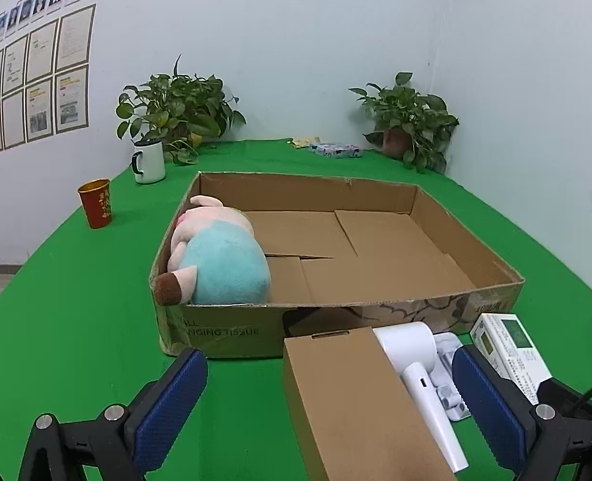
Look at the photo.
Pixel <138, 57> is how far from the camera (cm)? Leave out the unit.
104.7

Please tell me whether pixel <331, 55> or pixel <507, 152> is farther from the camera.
pixel <331, 55>

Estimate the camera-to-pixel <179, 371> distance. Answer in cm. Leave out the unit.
9.0

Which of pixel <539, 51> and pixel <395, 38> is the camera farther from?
pixel <395, 38>

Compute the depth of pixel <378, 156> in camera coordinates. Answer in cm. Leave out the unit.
121.4

